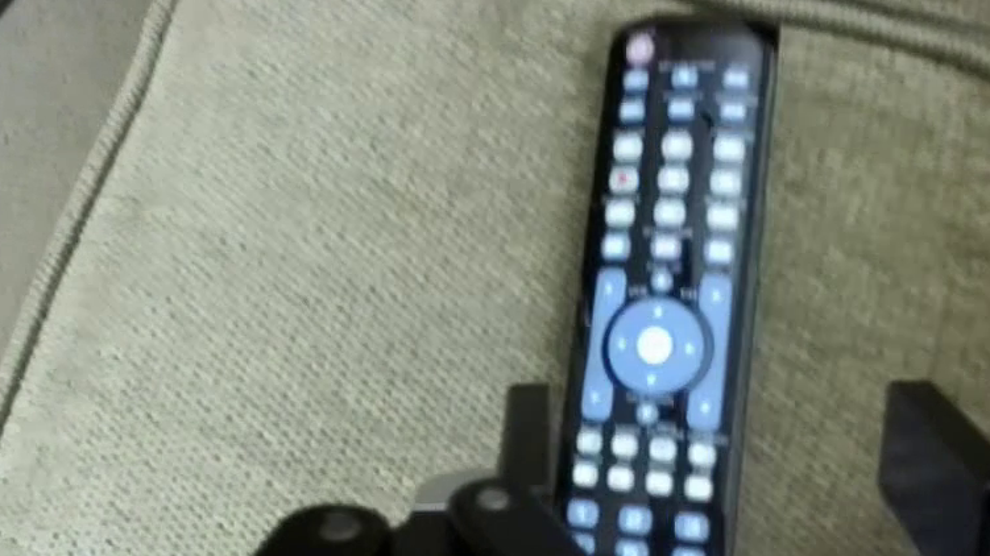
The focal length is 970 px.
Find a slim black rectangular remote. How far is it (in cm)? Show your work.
Position in the image: (667, 327)
Opposite edges: (578, 314), (750, 332)
Span in the image = sqrt((750 - 578)^2 + (332 - 314)^2) = 173 px
Real span: about 4.7 cm
Depth = focal length * real span / span in the image = 970 * 4.7 / 173 = 26.4 cm
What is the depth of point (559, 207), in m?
0.29
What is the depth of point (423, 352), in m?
0.28
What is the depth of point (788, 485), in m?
0.26
